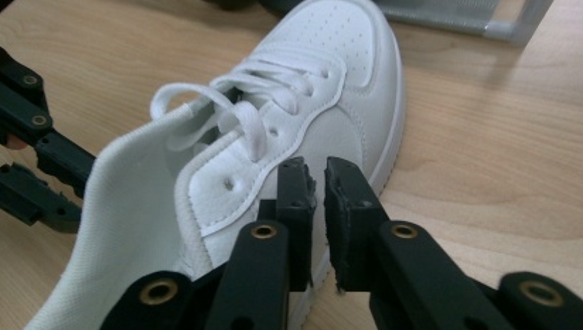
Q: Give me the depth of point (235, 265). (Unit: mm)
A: 60 mm
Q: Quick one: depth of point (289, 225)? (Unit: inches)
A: 3.0 in
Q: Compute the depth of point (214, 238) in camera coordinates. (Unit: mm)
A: 92 mm
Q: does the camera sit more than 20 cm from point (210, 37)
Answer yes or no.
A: Yes
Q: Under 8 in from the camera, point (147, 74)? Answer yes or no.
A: No
